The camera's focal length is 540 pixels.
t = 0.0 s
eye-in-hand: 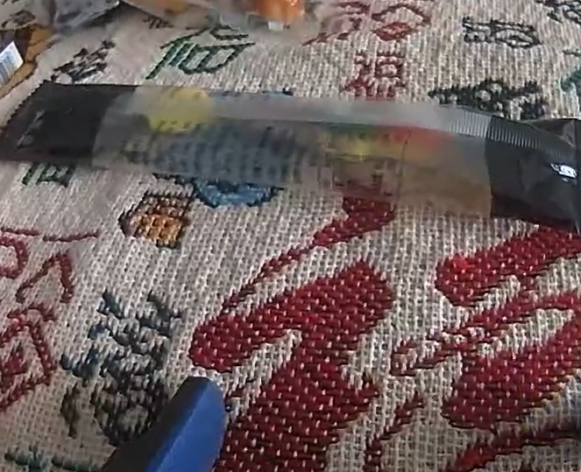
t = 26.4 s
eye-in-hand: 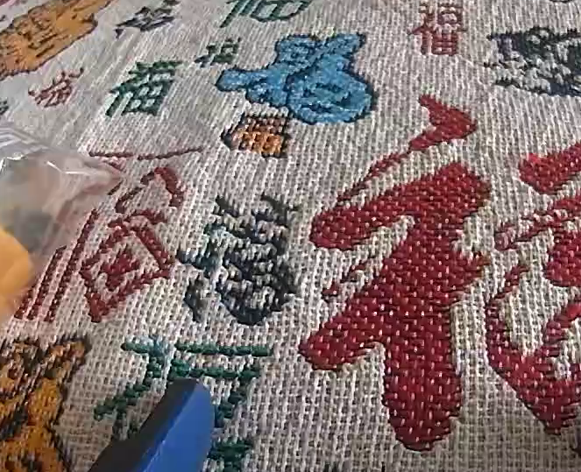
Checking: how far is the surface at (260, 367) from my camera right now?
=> 12.6 cm
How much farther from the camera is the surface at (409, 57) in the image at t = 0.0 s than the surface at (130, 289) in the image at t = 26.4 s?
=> 5.1 cm
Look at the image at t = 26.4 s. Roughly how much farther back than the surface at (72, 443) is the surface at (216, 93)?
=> 7.7 cm
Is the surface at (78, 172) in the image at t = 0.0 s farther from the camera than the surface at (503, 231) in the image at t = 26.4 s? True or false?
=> true
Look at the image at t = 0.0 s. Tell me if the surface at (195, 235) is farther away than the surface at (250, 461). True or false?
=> true
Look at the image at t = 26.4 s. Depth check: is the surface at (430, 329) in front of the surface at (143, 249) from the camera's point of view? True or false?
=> true
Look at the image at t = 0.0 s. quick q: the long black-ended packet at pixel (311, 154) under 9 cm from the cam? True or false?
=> false
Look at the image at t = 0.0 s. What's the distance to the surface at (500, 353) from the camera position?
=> 11.8 cm
